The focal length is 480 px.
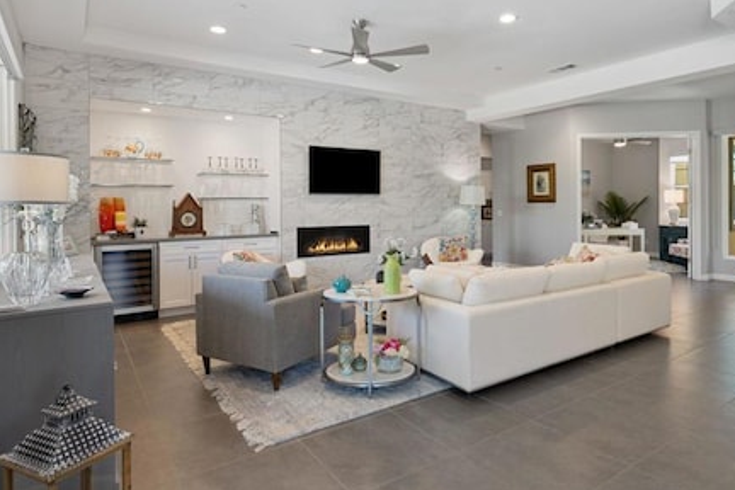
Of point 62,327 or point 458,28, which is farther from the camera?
point 458,28

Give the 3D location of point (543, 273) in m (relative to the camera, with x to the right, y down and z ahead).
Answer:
(1.39, 0.21, 3.70)

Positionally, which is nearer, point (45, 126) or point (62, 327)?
point (62, 327)

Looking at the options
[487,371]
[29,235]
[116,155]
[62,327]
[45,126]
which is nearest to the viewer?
[62,327]

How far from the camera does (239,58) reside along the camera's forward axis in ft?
19.0

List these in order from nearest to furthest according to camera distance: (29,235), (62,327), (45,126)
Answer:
1. (62,327)
2. (29,235)
3. (45,126)

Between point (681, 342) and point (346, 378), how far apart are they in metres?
3.25

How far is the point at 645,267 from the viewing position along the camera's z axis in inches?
180

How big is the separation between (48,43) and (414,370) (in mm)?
4834

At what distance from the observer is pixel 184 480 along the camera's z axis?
2.57 metres

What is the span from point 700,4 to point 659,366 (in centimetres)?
321

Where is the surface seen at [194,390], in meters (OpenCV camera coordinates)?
(-1.22, 1.03, 3.70)

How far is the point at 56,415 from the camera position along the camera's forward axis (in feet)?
6.15

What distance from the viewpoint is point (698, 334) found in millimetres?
4696

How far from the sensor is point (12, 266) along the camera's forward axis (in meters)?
2.21

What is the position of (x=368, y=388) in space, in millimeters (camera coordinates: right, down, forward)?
(23, 998, 3496)

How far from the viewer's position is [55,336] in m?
2.16

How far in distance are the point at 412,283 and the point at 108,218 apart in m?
4.16

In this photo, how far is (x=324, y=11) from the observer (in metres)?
4.39

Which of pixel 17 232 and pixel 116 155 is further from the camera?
pixel 116 155

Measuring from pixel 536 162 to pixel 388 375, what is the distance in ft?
22.0

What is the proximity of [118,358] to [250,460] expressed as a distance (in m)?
2.38

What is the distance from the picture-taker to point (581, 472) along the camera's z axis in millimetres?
2448
